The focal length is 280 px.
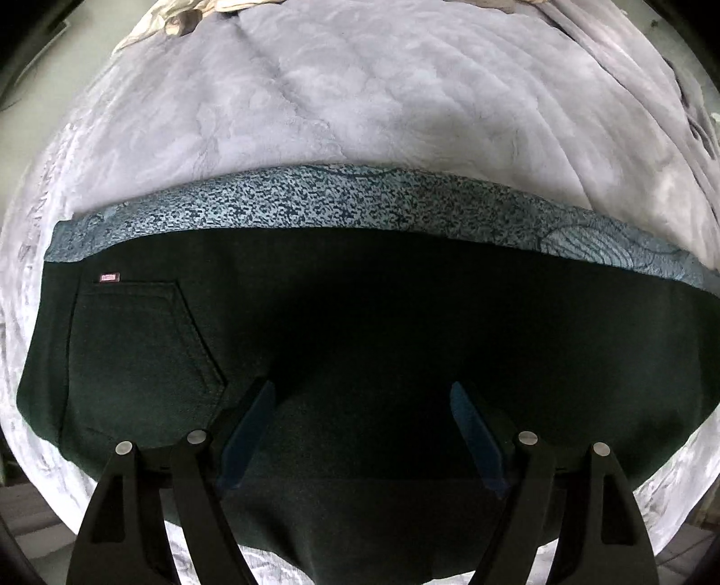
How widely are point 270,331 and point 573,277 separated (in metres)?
0.16

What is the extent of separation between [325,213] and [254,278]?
4.4 centimetres

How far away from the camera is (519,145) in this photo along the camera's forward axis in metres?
0.14

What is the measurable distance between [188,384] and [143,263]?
7.8cm

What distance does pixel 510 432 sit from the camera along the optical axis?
0.07 metres

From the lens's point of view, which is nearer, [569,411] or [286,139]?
[569,411]

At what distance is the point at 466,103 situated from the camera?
14.8cm

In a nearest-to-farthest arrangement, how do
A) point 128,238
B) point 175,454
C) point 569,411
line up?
point 175,454
point 569,411
point 128,238

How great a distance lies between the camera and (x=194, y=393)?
0.378 ft

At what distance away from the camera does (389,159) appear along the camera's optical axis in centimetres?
14.2

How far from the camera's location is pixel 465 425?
0.09 metres

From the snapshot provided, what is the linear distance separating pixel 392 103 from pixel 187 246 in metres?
0.16

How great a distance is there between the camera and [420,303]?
0.388ft

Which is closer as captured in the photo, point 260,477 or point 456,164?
point 260,477

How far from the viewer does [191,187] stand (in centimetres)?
12.9

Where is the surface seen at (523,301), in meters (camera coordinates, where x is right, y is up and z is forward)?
(0.078, 0.003, 0.117)

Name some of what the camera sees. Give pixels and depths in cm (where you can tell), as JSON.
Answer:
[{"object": "blue-and-black speckled patterned band", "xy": [314, 202]}, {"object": "pale grey plush blanket", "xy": [360, 104], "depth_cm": 14.9}, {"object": "small pink label", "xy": [110, 278]}]

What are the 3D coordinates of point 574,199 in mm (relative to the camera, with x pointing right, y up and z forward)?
(145, 73, 136)
